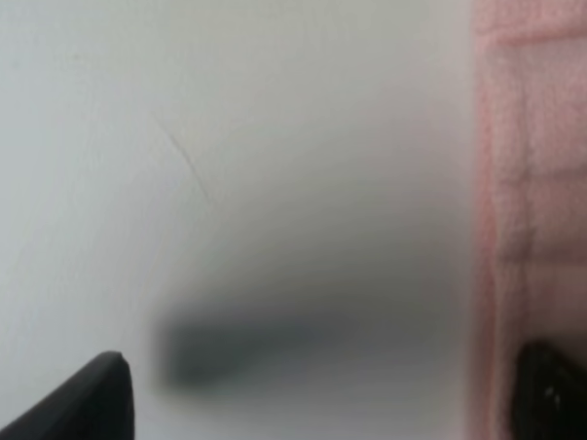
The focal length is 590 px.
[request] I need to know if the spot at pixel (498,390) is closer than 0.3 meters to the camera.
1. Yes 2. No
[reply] 1. Yes
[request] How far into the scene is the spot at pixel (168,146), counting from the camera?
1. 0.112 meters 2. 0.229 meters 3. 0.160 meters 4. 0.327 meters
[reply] 1. 0.112 meters
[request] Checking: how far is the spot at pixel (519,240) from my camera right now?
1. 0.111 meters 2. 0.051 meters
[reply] 1. 0.111 meters
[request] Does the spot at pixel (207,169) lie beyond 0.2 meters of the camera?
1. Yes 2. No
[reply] 2. No
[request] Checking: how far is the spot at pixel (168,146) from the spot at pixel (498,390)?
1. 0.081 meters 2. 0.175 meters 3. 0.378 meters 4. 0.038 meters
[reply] 1. 0.081 meters
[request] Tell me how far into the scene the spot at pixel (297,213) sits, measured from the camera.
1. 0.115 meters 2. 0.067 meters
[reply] 1. 0.115 meters
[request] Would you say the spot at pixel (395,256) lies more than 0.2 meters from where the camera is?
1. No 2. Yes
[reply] 1. No
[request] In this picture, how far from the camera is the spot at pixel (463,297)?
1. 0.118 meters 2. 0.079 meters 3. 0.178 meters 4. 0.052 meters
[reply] 1. 0.118 meters
